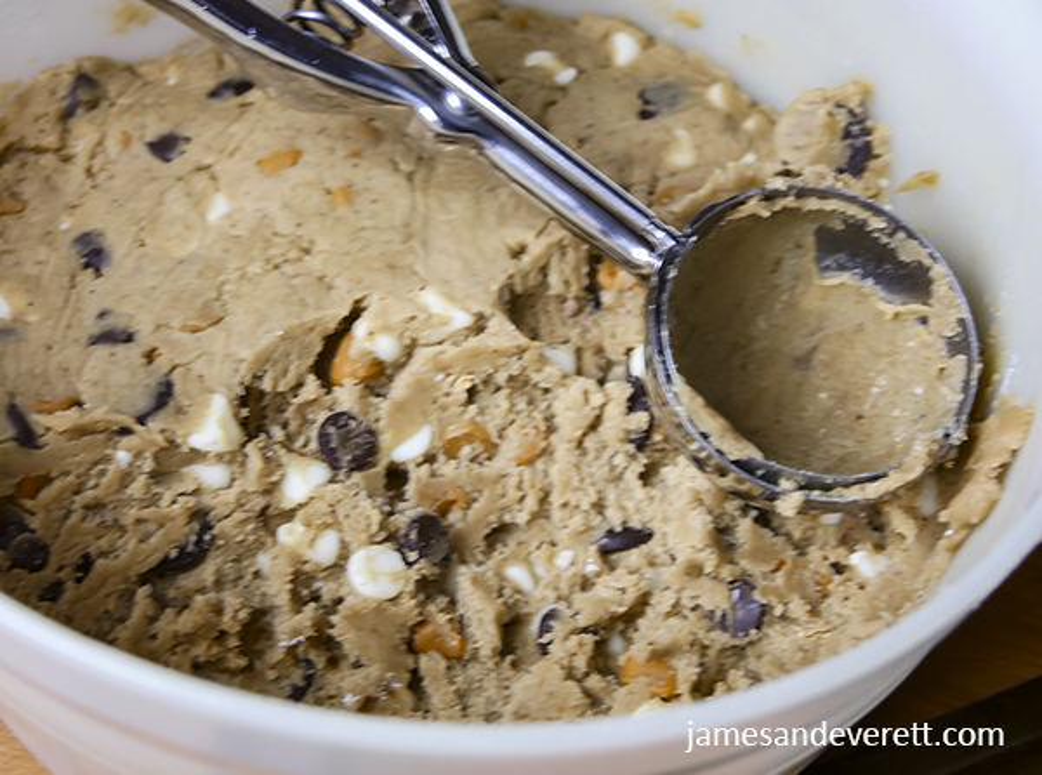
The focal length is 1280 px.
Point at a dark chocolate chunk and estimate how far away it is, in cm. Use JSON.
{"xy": [855, 143], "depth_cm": 21.3}
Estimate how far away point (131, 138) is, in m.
0.209
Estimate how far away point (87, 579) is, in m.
0.180
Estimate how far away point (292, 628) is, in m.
0.179
